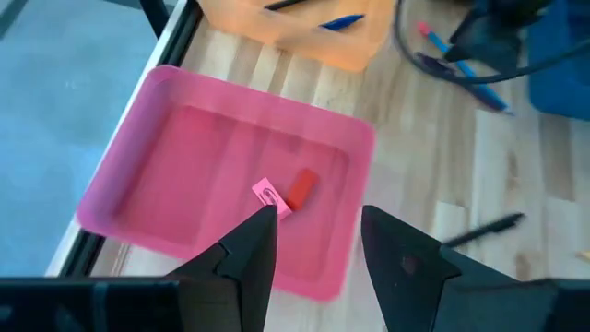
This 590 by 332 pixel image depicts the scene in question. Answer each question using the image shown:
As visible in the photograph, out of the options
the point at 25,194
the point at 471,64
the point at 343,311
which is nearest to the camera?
the point at 343,311

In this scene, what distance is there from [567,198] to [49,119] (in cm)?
175.1

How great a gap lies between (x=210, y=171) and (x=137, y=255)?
0.395ft

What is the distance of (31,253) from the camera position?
3.778 feet

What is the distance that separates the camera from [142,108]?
0.322m

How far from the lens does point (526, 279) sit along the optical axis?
1.111ft

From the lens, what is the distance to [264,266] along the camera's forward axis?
0.258 ft

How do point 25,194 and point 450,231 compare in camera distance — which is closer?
point 450,231

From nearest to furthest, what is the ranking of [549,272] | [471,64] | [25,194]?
1. [549,272]
2. [471,64]
3. [25,194]

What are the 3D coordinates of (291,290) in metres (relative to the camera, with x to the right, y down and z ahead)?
(-0.005, 0.125, 0.307)

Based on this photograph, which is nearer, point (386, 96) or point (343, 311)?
point (343, 311)

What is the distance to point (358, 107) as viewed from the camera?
39.5cm

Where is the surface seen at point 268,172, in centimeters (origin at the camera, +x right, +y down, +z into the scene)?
(-3.4, 0.5, 35.9)

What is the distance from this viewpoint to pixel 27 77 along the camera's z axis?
4.520 ft

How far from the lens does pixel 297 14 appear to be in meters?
0.433

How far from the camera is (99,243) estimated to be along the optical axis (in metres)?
0.323

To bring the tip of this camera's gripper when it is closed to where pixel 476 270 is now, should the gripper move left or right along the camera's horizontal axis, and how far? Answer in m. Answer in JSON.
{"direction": "right", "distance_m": 0.027}

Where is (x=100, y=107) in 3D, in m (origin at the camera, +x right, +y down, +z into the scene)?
(-0.895, -0.280, 1.352)

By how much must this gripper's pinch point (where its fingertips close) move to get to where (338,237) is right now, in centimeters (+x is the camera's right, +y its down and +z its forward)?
(3.7, 5.9, 23.1)

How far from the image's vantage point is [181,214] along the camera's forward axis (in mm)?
337

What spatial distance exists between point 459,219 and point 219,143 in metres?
0.304

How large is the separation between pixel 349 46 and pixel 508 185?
0.266 m

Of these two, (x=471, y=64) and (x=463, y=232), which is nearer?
(x=463, y=232)

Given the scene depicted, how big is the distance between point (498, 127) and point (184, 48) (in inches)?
17.22

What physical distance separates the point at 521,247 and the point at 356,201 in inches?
8.03

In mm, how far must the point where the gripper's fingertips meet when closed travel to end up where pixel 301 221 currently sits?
238

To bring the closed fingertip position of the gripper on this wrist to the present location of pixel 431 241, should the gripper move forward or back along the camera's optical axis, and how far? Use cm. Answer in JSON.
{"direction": "back", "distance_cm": 3.3}
